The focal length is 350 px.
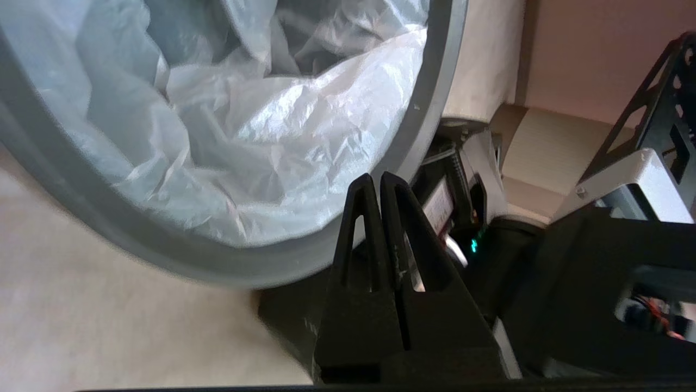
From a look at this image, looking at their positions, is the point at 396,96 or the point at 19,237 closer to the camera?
the point at 396,96

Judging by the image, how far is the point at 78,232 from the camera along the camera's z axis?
1.230 ft

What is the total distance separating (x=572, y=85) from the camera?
3.856 feet

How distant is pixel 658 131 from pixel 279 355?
2.514ft

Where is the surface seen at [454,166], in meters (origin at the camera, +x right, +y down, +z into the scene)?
(0.132, -0.043, 0.427)

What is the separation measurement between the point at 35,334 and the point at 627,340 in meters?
0.576

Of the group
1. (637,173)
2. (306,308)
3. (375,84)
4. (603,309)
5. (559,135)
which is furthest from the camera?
(559,135)

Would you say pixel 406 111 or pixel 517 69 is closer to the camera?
pixel 406 111

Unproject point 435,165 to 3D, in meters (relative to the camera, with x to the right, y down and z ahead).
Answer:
(0.106, -0.043, 0.417)

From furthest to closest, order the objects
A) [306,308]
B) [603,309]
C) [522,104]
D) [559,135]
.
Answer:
[522,104], [559,135], [306,308], [603,309]

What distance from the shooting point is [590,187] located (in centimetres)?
39.4

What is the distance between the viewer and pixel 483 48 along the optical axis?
1.002 metres

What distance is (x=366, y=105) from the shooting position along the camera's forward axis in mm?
219

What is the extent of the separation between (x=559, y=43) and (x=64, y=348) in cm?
143.2

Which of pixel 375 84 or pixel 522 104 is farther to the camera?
pixel 522 104

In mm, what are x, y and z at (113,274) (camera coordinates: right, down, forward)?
(-280, 87, 424)

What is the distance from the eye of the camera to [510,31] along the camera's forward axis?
43.80 inches

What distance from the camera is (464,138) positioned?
17.34 inches

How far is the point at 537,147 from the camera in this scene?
1167mm

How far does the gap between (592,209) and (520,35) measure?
1.061 metres

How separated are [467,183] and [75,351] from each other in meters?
0.534

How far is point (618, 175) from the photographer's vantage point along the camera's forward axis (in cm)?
37.5

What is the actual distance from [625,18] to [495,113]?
0.440m
